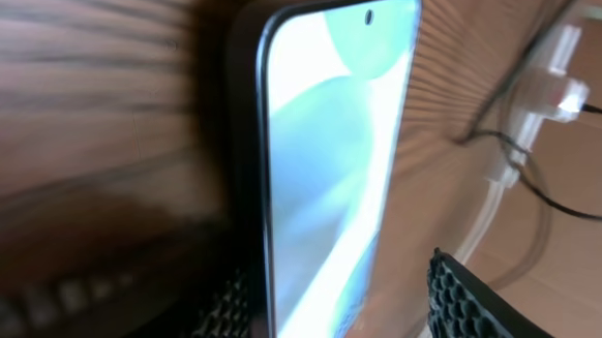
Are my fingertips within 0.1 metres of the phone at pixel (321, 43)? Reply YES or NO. YES
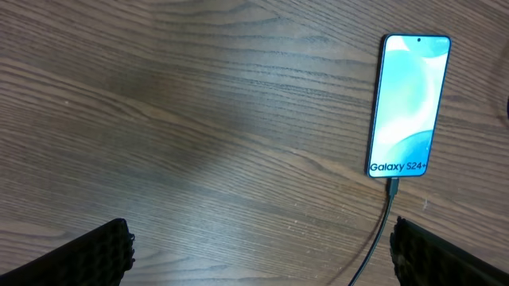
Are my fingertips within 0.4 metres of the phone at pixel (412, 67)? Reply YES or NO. YES
